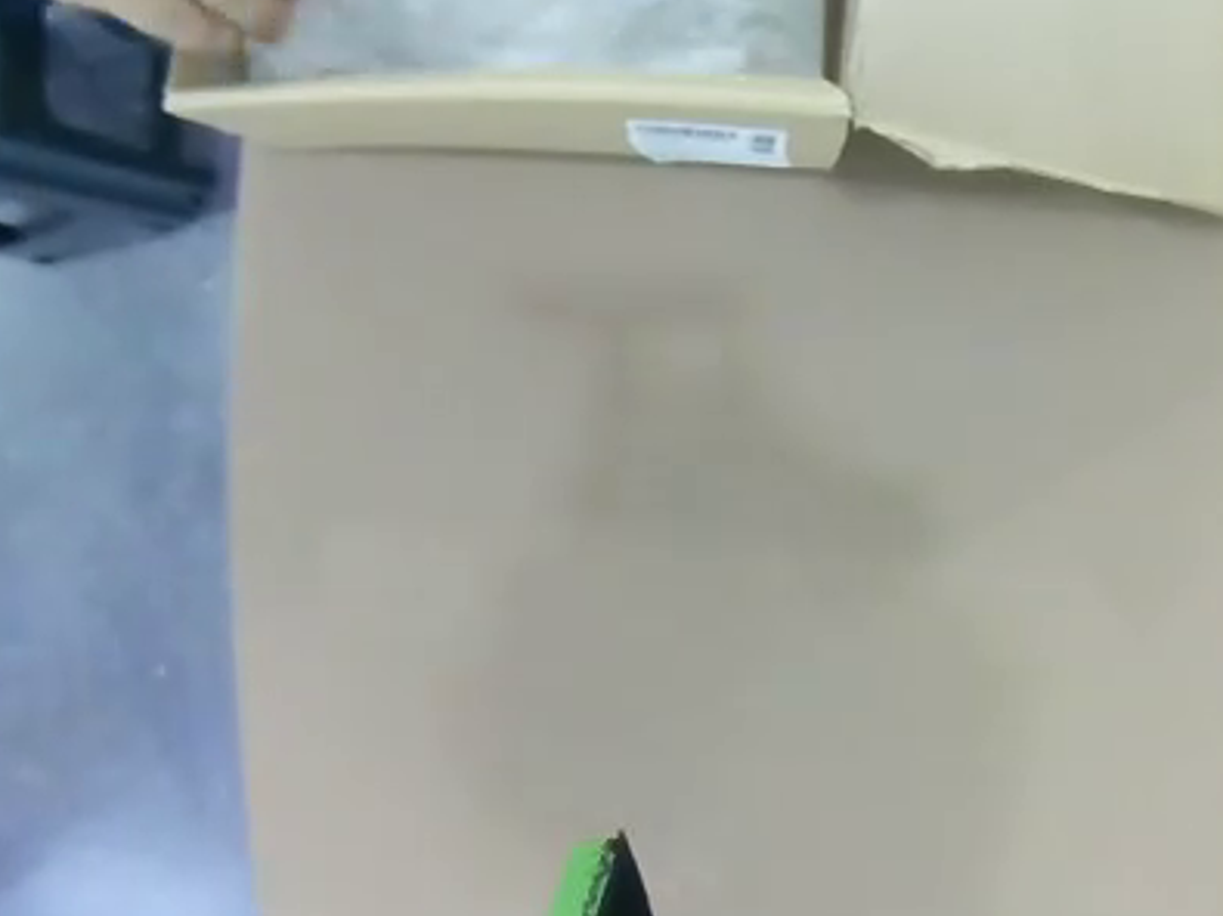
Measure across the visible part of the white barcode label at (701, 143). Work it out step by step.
Actual size ≈ 5.1 cm
Opposite edges: (629, 140), (787, 147)
Size in pixels = √((787 − 629)² + (147 − 140)²) = 158 px
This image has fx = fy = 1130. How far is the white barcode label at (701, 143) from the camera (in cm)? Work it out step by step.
Distance from the camera = focal length × actual size / size in pixels = 1130 × 5.1 / 158 = 36.5 cm
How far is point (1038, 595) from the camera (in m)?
0.453
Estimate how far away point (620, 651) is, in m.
0.450
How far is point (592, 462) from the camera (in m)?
0.436
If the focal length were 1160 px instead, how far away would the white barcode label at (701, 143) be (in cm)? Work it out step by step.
Distance from the camera = focal length × actual size / size in pixels = 1160 × 5.1 / 158 = 37.4 cm
